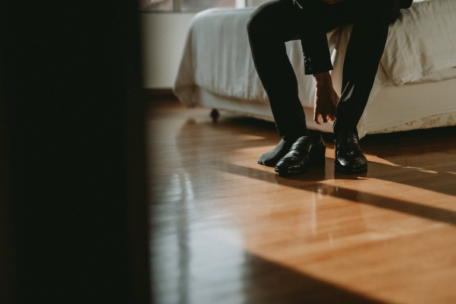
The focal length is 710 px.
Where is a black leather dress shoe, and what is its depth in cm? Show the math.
Pixel: (302, 156)
Opposite edges: (277, 172), (324, 141)
Size in pixels = sqrt((324 - 277)^2 + (172 - 141)^2) = 56 px
Real size ≈ 18.5 cm
Distance from the camera = focal length * real size / size in pixels = 710 * 18.5 / 56 = 234.6 cm
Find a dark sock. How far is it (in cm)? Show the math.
Pixel: (280, 149)
Opposite edges: (260, 164), (306, 129)
Size in pixels = sqrt((306 - 260)^2 + (164 - 129)^2) = 58 px
Real size ≈ 19.8 cm
Distance from the camera = focal length * real size / size in pixels = 710 * 19.8 / 58 = 242.4 cm
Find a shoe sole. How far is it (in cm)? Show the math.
Pixel: (351, 171)
Opposite edges: (335, 170), (367, 169)
Size in pixels = sqrt((367 - 335)^2 + (170 - 169)^2) = 32 px
Real size ≈ 10.2 cm
Distance from the camera = focal length * real size / size in pixels = 710 * 10.2 / 32 = 226.3 cm
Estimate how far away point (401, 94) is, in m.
2.689
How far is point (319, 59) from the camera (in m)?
2.369
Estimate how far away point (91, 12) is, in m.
1.318
